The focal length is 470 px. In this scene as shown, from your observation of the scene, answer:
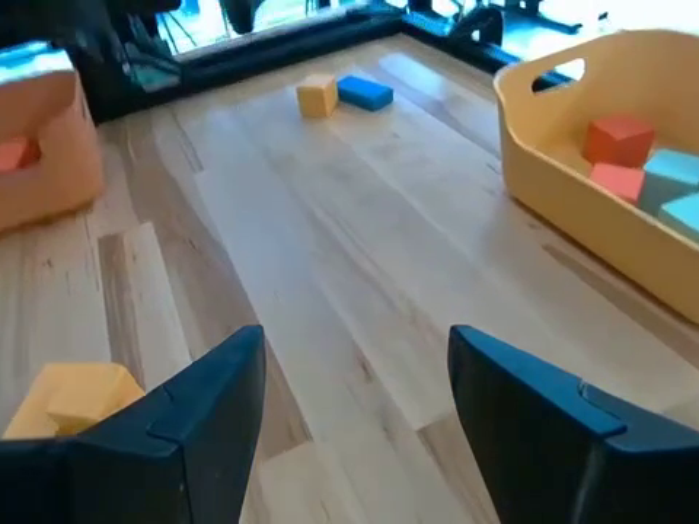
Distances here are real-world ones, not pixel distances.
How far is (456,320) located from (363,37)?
463 millimetres

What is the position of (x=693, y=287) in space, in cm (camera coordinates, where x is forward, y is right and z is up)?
(23.6, 16.3, -1.2)

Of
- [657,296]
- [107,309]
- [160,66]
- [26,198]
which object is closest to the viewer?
[657,296]

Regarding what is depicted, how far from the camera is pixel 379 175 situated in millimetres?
385

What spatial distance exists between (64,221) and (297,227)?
202 mm

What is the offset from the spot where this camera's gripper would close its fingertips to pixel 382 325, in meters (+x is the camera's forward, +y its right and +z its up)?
(0.164, 0.015, -0.017)

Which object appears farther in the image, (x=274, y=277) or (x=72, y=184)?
(x=72, y=184)

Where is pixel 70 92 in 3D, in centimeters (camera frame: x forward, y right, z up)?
(42.9, -26.3, 16.0)

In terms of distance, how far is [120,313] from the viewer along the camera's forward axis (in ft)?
0.970

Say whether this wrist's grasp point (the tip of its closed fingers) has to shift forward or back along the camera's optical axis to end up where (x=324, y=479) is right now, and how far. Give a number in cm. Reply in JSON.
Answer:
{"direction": "forward", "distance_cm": 10.2}

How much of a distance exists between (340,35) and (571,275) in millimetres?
444

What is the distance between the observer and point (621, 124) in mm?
344

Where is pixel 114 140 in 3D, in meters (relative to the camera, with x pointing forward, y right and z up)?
(0.479, -0.245, 0.127)

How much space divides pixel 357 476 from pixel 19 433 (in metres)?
0.166

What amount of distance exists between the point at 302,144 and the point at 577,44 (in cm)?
22.6

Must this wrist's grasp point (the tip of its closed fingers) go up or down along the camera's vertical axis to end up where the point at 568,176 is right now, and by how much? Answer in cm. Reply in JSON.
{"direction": "up", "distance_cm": 6.7}

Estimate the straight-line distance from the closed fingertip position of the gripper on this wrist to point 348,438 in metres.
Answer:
0.132

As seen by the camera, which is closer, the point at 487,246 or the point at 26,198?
the point at 487,246

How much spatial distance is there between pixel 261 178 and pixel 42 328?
19.8cm

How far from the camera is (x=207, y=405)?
0.221 feet

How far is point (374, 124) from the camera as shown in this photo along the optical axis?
1.467 feet

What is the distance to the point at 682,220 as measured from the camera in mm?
264

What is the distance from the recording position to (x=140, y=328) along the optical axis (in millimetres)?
286

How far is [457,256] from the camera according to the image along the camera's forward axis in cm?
30.8

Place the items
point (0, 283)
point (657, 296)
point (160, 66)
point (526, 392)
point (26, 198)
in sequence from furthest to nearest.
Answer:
point (160, 66), point (26, 198), point (0, 283), point (657, 296), point (526, 392)

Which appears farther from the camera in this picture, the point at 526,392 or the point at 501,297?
the point at 501,297

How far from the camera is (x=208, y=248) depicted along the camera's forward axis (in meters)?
0.336
